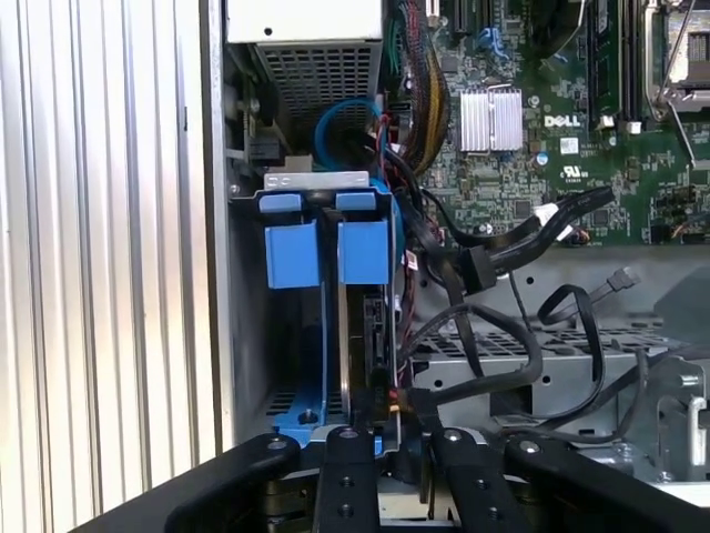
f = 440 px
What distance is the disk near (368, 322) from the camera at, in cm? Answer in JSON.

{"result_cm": 19.1}

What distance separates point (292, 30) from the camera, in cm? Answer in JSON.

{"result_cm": 17.3}

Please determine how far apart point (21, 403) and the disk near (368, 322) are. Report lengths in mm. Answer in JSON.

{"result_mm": 322}

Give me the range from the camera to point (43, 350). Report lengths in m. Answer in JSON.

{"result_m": 0.343}

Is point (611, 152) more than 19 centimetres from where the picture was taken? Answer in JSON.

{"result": true}

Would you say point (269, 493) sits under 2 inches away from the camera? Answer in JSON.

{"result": false}

